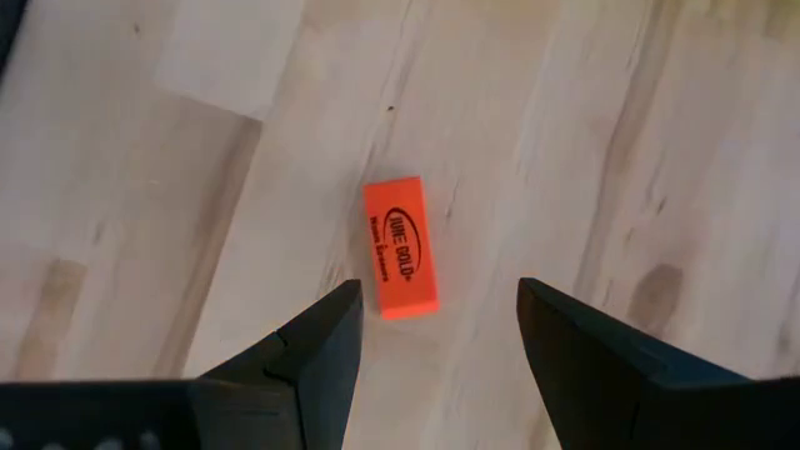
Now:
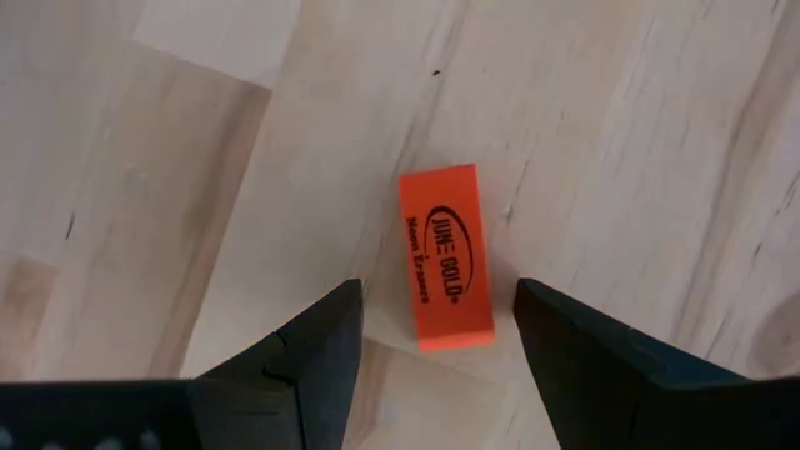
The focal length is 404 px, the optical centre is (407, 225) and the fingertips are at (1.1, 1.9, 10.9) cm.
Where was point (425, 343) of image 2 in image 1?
[386, 313]
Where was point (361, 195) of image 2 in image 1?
[334, 201]
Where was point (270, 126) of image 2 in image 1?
[263, 152]
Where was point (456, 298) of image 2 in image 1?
[409, 277]
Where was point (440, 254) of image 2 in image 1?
[396, 244]
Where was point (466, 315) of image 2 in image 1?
[417, 290]
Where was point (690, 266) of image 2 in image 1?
[583, 248]
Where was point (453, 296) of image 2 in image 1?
[406, 276]
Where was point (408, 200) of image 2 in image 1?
[370, 204]
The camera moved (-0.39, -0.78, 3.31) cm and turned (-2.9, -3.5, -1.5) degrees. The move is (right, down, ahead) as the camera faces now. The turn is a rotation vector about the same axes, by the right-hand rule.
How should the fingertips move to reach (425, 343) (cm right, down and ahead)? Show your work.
Match in image 1: (386, 313)
Lens distortion: small
Corrected for the turn = (386, 313) rotated by (2.9, 3.5, 1.5) degrees = (409, 291)
Parallax in y = 291 - 343 = -52 px
Pixels from centre = 291 - 225 = 66 px
Depth = (focal length × move down - pixels from centre × move ahead) / parallax = (404 × (-0.78) - 66 × 3.31) / (-52) = (-315.12 - 218.46) / (-52) = -533.58 / (-52) = 10.3 cm
Right of the camera = (x - centre x) × depth / focal length = (425 - 407) × 10.3 / 404 = 0.5 cm
Down from the camera = (y - centre y) × depth / focal length = (343 - 225) × 10.3 / 404 = 3.0 cm
From the fingertips = (right, down, depth) - fingertips = (0.5, 3.0, 10.3) - (1.1, 1.9, 10.9) = (-0.6, 1.1, -0.6) cm
Is that point where the fingertips would close? yes
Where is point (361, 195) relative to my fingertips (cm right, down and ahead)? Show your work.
Match in image 1: (334, 201)
Lens distortion: small
Corrected for the turn = (334, 201) rotated by (2.9, 3.5, 1.5) degrees = (360, 179)
Parallax in y = 179 - 195 = -16 px
Pixels from centre = 179 - 225 = -46 px
Depth = (focal length × move down - pixels from centre × move ahead) / parallax = (404 × (-0.78) - (-46) × 3.31) / (-16) = (-315.12 - (-152.26)) / (-16) = -162.86 / (-16) = 10.2 cm
Right of the camera = (x - centre x) × depth / focal length = (361 - 407) × 10.2 / 404 = -1.2 cm
Down from the camera = (y - centre y) × depth / focal length = (195 - 225) × 10.2 / 404 = -0.8 cm
From the fingertips = (right, down, depth) - fingertips = (-1.2, -0.8, 10.2) - (1.1, 1.9, 10.9) = (-2.3, -2.7, -0.7) cm
Is that point where the fingertips would close? no
